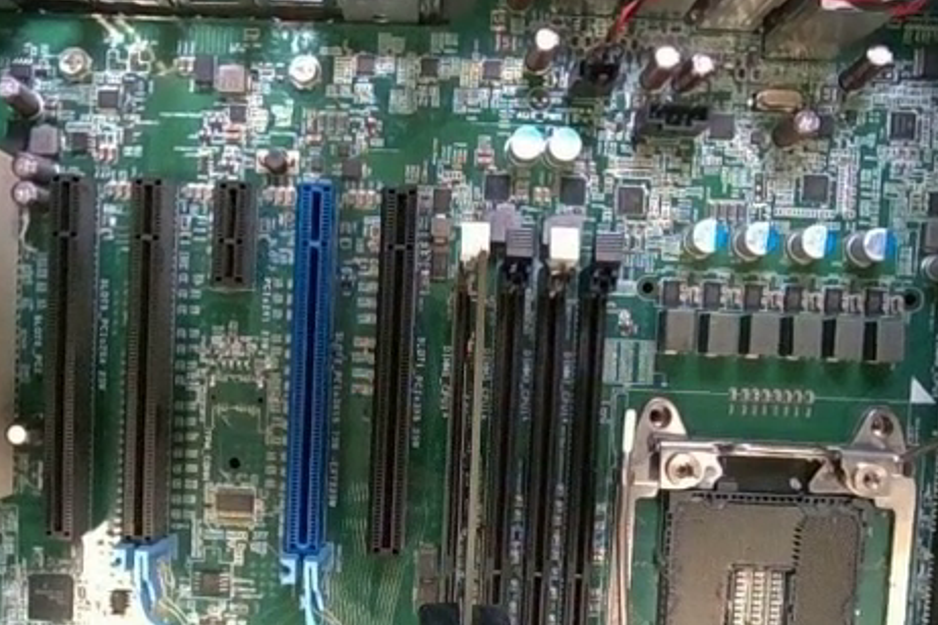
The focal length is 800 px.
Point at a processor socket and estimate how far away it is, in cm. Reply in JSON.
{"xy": [757, 587], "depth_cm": 20.1}
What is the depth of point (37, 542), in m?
0.205
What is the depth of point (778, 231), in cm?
19.7
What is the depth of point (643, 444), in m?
0.199
